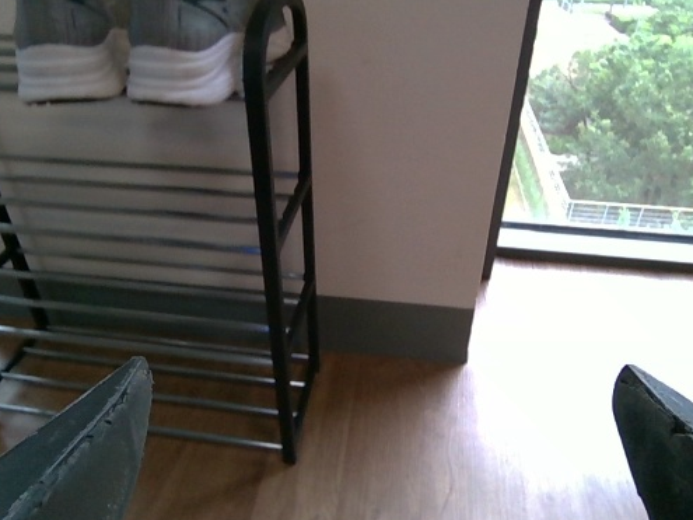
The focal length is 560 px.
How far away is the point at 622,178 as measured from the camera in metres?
1.128

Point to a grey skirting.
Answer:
(394, 328)

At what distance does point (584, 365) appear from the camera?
0.915 m

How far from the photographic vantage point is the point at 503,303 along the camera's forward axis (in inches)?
41.40

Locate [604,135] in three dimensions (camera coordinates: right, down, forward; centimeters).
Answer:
(50.0, -24.2, 108.1)

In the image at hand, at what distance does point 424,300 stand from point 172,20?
50.9 centimetres

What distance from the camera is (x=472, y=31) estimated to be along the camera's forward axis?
0.605 m

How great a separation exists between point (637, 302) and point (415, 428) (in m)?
0.541

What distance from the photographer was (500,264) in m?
1.160

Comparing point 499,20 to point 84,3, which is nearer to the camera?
point 84,3

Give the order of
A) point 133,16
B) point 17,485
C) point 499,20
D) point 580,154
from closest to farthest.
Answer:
point 17,485 → point 133,16 → point 499,20 → point 580,154

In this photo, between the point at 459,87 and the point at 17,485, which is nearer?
the point at 17,485

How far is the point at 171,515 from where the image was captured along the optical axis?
0.699 metres

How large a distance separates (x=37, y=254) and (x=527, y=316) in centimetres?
82.7

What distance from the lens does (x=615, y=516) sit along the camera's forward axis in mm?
690

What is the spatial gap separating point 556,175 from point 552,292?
243mm

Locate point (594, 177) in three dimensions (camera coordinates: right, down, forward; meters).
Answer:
(0.503, -0.168, 1.132)

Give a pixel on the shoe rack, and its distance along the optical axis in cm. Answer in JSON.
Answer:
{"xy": [270, 262], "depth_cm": 54.8}

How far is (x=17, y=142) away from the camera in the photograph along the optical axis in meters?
0.737
